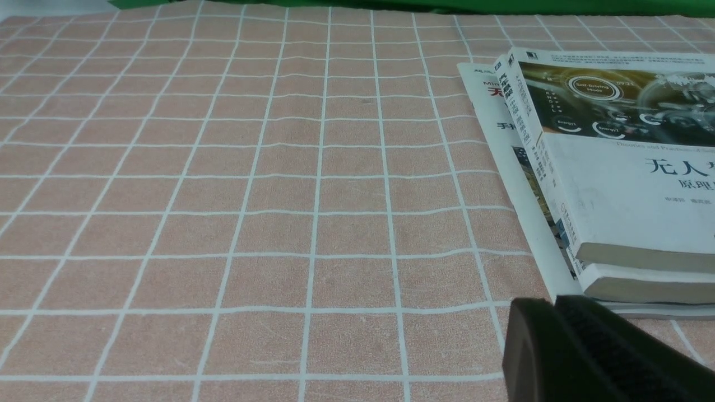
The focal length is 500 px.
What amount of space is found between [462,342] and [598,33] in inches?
19.38

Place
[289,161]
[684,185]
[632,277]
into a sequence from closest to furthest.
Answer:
[632,277] < [684,185] < [289,161]

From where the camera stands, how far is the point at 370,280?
31.6 centimetres

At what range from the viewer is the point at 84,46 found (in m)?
0.58

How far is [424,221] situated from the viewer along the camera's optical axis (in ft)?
1.17

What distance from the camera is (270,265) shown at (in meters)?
0.33

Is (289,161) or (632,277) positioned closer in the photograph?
(632,277)

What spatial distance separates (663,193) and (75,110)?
48.2cm

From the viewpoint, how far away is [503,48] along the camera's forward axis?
23.09 inches

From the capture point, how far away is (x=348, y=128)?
45.0cm

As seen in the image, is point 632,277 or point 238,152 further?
point 238,152

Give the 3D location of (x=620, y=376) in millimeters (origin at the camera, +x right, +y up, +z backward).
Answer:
(41, -28, -80)

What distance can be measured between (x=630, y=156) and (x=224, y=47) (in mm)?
431

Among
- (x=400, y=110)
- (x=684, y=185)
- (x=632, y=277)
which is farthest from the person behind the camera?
(x=400, y=110)

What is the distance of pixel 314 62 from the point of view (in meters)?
0.55

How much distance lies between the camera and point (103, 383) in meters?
0.26

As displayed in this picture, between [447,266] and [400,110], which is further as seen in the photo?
[400,110]

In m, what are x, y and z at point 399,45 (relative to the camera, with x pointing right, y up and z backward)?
(0.048, 0.179, -0.582)

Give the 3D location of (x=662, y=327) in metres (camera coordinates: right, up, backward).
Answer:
(0.172, -0.071, -0.285)

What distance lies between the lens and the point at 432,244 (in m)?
0.34

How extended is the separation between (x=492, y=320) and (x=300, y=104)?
0.28m

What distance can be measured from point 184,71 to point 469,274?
0.37m

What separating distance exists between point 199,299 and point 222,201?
0.298 ft
